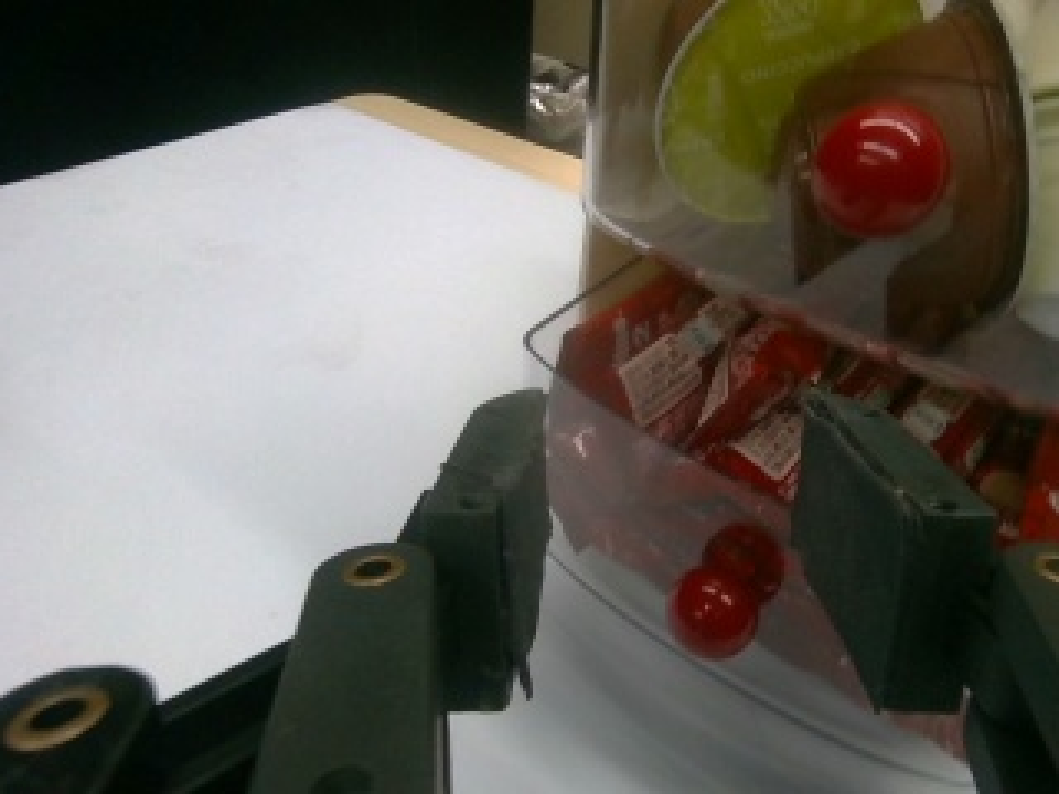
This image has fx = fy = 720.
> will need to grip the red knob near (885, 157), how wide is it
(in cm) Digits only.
1.6
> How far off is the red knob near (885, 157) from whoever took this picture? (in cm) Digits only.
9.1
